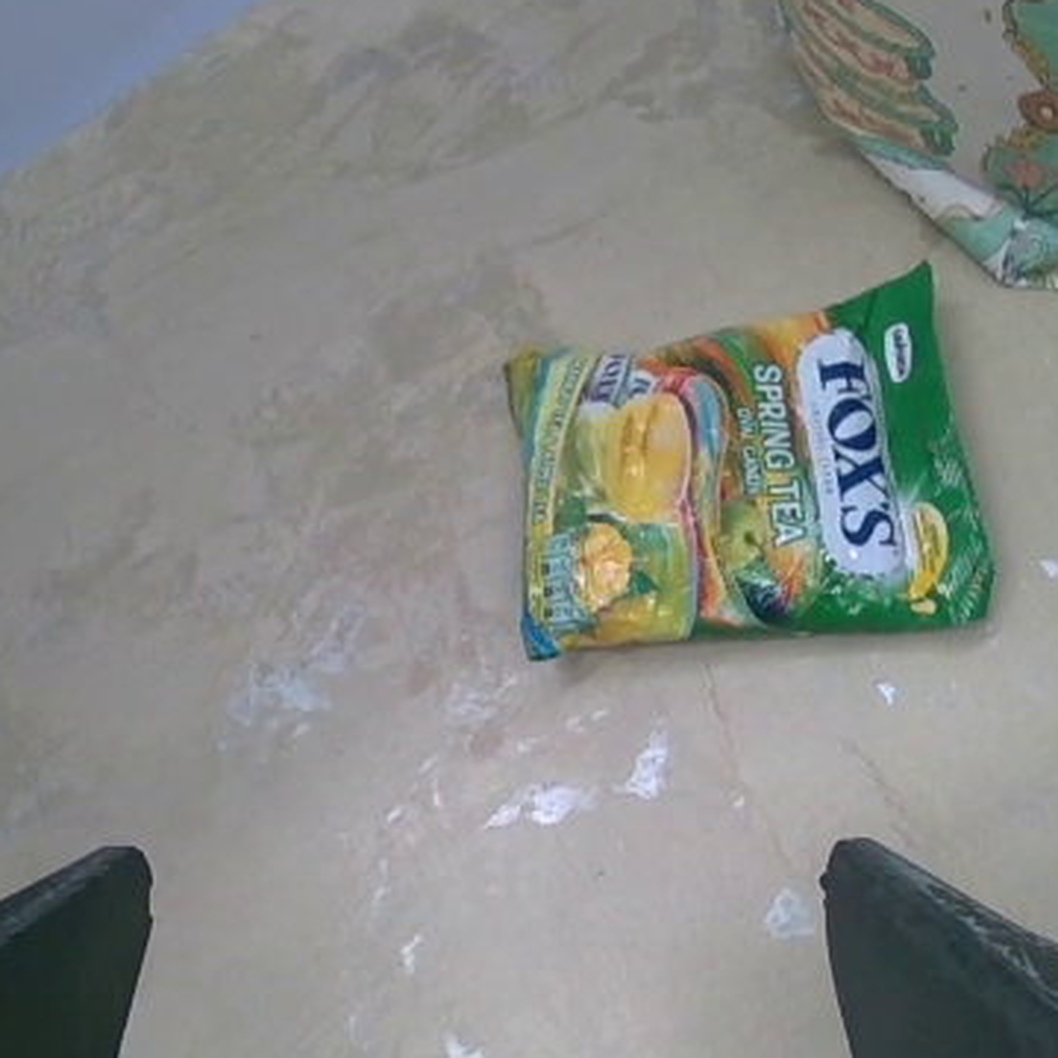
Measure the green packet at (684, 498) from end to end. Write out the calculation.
Actual size ≈ 15.4 cm
Edges: (528, 532), (956, 441)
Apparent size = √((956 - 528)² + (532 - 441)²) = 438 px
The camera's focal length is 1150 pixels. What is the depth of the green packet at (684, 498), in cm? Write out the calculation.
Depth = focal length × actual size / apparent size = 1150 × 15.4 / 438 = 40.4 cm
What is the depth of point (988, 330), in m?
0.429
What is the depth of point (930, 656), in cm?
39.8
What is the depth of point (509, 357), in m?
0.476
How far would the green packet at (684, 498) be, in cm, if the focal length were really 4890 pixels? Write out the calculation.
Depth = focal length × actual size / apparent size = 4890 × 15.4 / 438 = 171.9 cm
